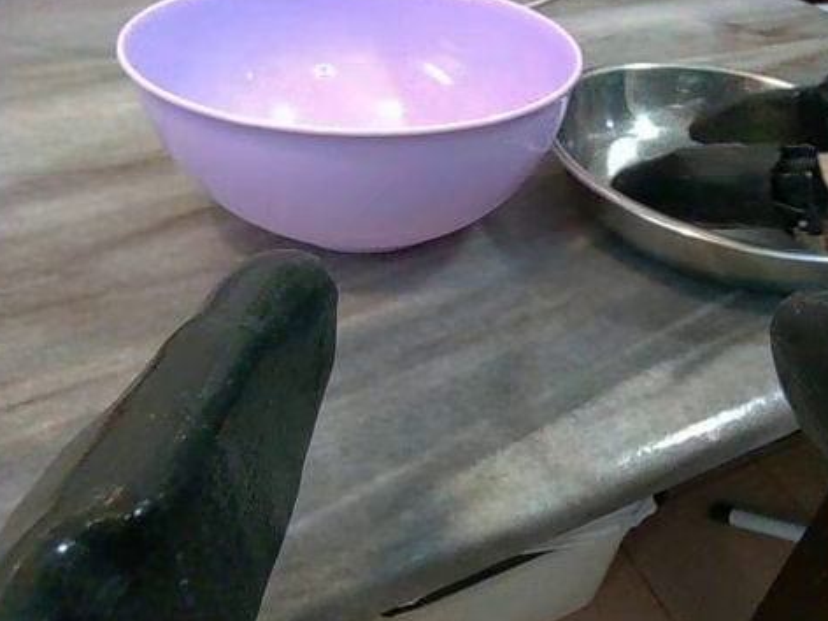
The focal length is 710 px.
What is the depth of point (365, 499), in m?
0.17
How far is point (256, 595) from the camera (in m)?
0.08
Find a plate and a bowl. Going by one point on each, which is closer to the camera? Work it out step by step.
Plate: pixel (653, 111), depth ≈ 32.3 cm
Bowl: pixel (349, 104), depth ≈ 29.0 cm
Depths: 29.0 < 32.3
Closer to the camera: bowl
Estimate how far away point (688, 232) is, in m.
0.23
